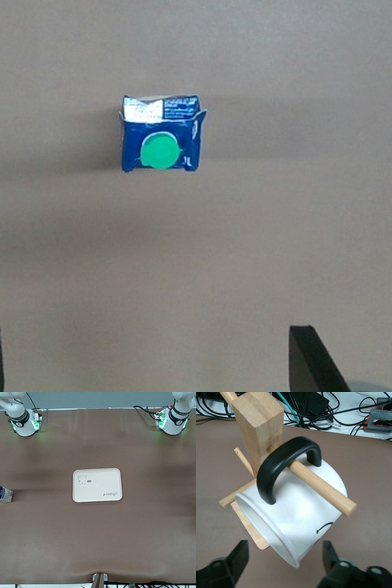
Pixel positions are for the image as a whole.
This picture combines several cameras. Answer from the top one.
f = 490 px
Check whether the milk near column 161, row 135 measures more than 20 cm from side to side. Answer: no
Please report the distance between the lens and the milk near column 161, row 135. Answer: 0.420 m
